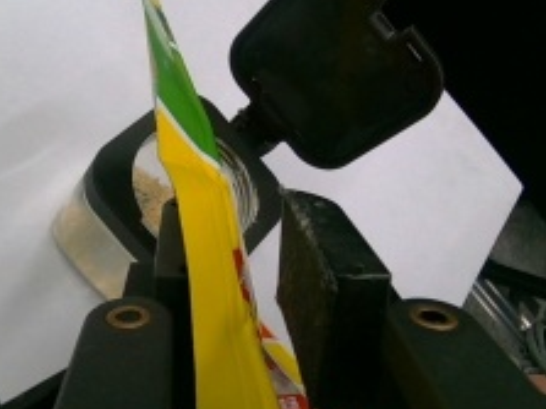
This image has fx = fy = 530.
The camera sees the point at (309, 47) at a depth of 22.0 centimeters.
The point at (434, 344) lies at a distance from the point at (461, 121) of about 44.6 centimeters.
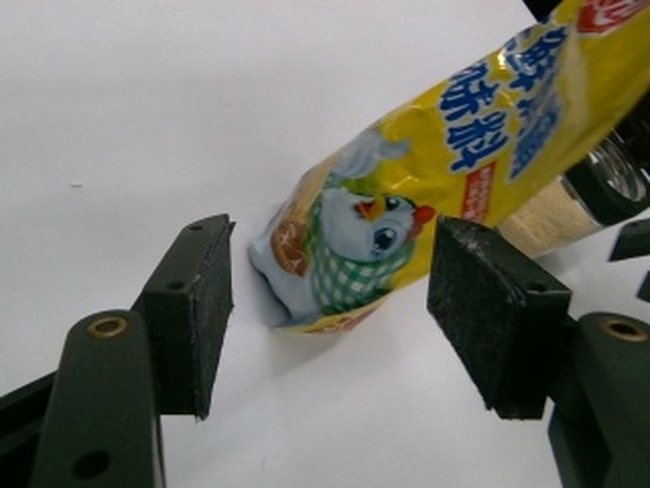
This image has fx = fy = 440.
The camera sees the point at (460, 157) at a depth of 16.4 centimeters.
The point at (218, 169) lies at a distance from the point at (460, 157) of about 13.4 centimeters.
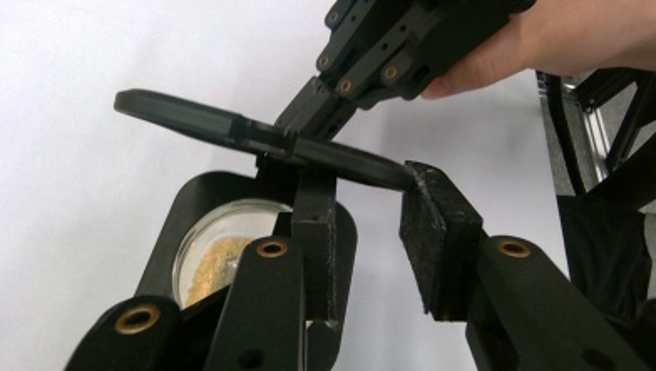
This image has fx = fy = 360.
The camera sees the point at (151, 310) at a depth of 6.1 centimeters.
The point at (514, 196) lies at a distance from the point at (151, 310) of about 26.8 centimeters.
